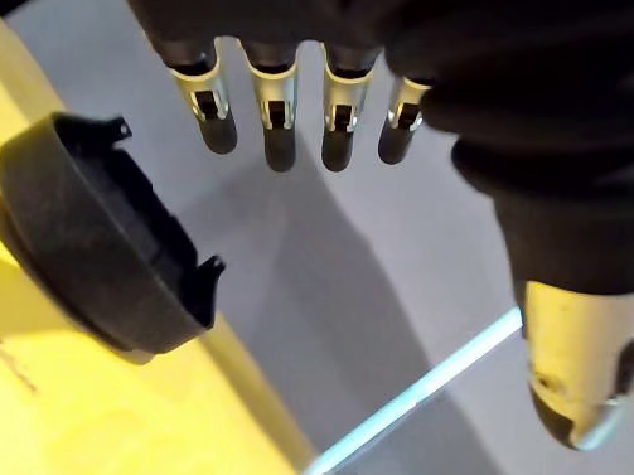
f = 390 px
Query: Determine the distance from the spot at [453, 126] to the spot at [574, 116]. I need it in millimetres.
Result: 19 millimetres
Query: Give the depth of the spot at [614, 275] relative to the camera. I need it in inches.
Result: 2.7 inches
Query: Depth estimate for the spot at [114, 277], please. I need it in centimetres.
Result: 16.1 centimetres
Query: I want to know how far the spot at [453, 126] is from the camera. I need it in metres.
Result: 0.072 metres
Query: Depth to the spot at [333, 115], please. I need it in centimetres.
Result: 16.5 centimetres
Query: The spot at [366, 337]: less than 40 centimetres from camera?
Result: no
